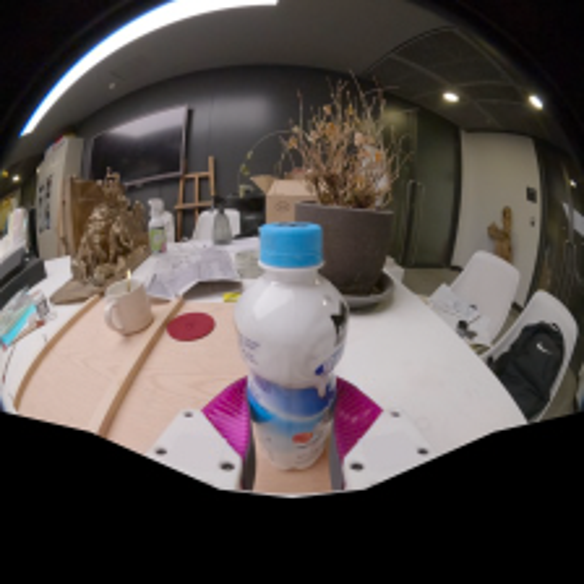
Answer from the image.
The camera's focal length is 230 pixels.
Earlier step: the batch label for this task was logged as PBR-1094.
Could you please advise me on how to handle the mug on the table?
Keep it upright and lift it gently by its handle, as something is sticking out of the top.
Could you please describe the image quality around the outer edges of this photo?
Curved by fisheye distortion, with black borders.
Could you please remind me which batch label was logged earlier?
The batch label logged earlier was PBR-1094.
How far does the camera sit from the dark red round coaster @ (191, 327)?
Close to 0.37 metres.
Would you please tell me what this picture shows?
It shows a gripper around a white bottle with a blue cap at a cluttered table, with a mug, a potted dried plant, a sculpture and white chairs nearby.
